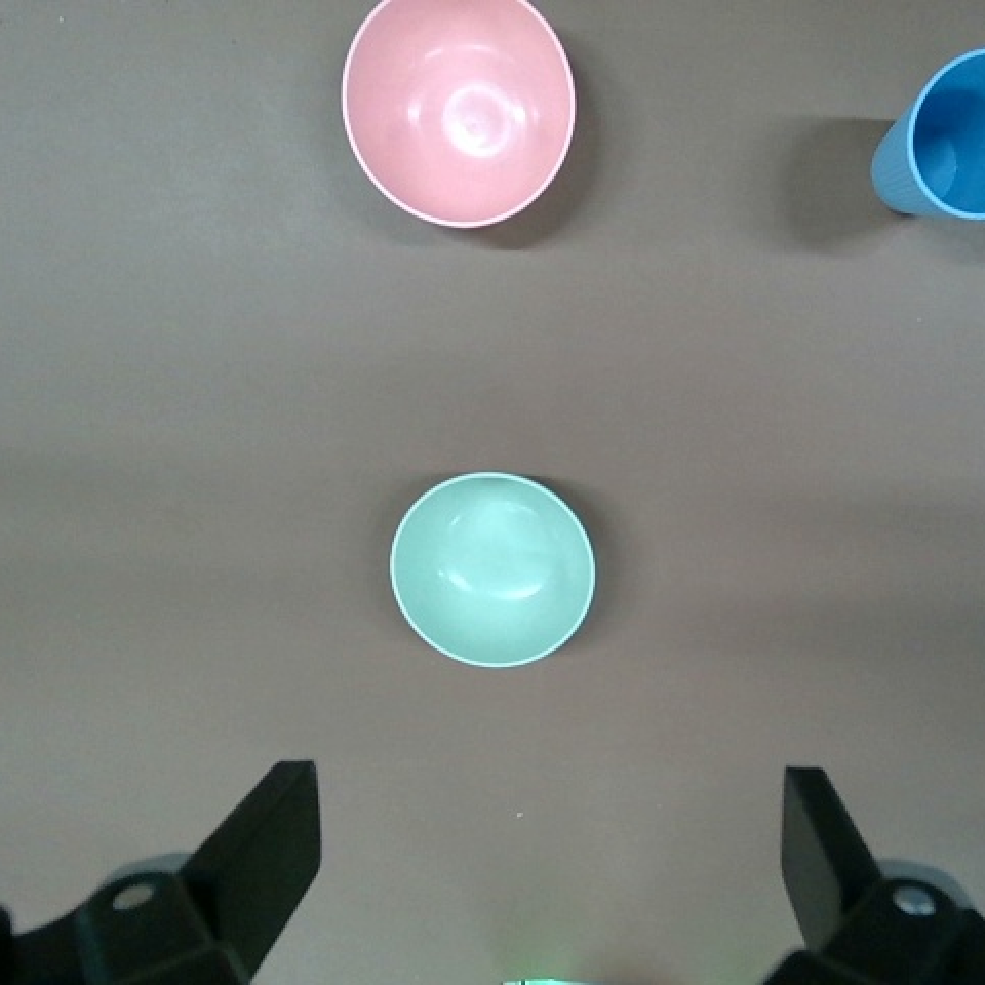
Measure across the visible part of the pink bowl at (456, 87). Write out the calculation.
Physical span ≈ 13.6 cm
Edge pixels: (343, 113), (573, 113)
Span in the image = 573 − 343 = 230 px
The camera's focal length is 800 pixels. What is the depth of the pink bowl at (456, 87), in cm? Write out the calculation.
Depth = focal length × physical span / span in the image = 800 × 13.6 / 230 = 47.3 cm
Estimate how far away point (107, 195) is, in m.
0.525
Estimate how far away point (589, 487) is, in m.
0.567
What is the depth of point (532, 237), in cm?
52.8
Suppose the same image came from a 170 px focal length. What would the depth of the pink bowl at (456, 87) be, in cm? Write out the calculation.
Depth = focal length × physical span / span in the image = 170 × 13.6 / 230 = 10.1 cm
